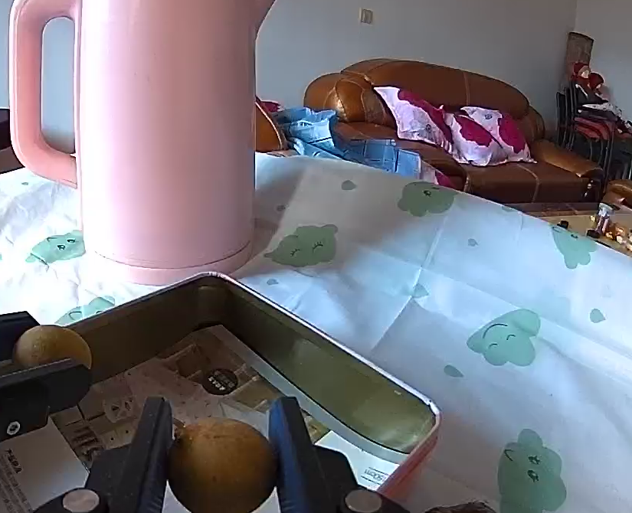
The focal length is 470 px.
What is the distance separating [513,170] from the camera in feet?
8.453

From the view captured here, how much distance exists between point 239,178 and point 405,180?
15.9cm

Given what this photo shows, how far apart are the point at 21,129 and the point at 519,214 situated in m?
0.406

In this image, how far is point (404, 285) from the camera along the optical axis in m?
0.355

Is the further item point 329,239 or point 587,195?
point 587,195

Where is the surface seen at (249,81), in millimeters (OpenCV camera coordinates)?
(-42, -122, 309)

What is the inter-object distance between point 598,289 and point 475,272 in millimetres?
108

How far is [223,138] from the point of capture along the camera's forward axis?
0.302 meters

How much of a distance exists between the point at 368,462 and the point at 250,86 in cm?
25.0

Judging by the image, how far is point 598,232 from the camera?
64.61 inches

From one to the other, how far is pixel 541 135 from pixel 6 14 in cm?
362.1

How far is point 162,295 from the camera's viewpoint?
0.229m

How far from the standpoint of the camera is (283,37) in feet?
8.082

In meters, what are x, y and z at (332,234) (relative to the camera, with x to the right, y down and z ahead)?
(0.014, -0.018, 0.390)

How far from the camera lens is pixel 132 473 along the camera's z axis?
78mm

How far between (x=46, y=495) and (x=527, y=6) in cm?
431.3

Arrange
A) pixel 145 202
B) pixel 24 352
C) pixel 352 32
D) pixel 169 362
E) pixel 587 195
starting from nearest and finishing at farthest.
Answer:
pixel 24 352 → pixel 169 362 → pixel 145 202 → pixel 352 32 → pixel 587 195

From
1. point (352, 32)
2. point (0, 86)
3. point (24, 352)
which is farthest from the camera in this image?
point (352, 32)

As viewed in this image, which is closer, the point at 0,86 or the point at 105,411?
the point at 105,411

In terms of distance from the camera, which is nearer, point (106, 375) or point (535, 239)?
point (106, 375)

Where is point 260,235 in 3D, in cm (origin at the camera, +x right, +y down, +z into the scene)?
(-4.7, -1.8, 40.0)

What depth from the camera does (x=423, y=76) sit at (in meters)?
2.758

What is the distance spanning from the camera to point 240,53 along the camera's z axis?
11.39 inches
